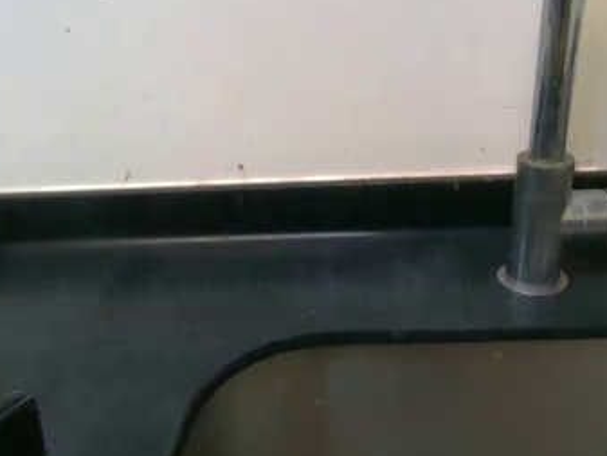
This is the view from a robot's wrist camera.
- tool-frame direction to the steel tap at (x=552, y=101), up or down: down
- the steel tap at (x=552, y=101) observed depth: 37.6 cm
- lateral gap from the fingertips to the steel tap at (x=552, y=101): right by 13.8 cm
